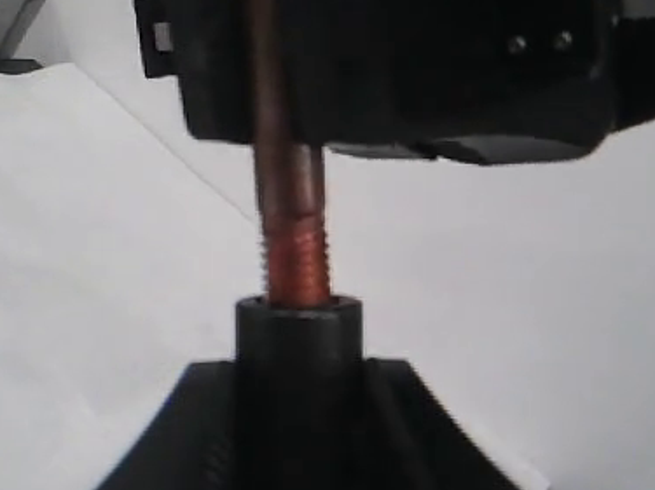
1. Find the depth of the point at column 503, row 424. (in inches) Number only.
30.7
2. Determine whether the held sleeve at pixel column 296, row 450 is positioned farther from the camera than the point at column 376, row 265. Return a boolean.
false
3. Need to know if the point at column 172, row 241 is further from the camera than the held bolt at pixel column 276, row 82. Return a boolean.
true
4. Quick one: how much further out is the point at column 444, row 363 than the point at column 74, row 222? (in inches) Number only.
7.4
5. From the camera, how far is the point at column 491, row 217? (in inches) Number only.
29.2
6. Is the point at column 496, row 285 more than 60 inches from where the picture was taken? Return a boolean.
false
